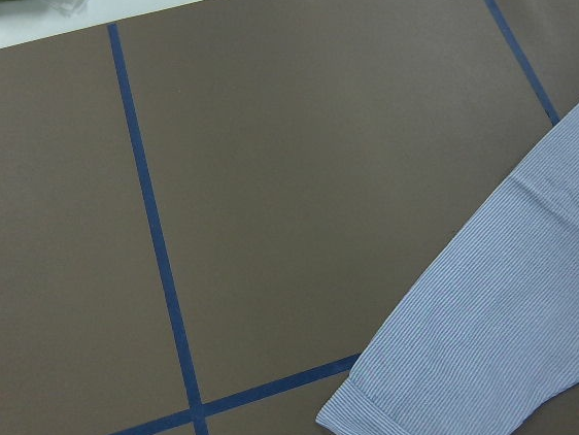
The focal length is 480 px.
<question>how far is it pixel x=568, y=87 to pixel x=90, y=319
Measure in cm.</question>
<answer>As the crow flies, pixel x=568, y=87 to pixel x=90, y=319 is 50.9 cm.</answer>
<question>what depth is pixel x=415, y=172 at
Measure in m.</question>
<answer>The camera sees pixel x=415, y=172 at a depth of 0.453 m.</answer>
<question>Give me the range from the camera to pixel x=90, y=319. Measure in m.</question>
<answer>In this image, the depth of pixel x=90, y=319 is roughly 0.410 m.</answer>
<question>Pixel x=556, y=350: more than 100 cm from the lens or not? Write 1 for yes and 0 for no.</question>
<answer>0</answer>
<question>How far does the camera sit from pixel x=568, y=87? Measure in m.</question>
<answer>Pixel x=568, y=87 is at a depth of 0.483 m.</answer>
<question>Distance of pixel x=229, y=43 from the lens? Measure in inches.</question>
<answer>From the viewpoint of this photo, pixel x=229, y=43 is 19.6 in away.</answer>
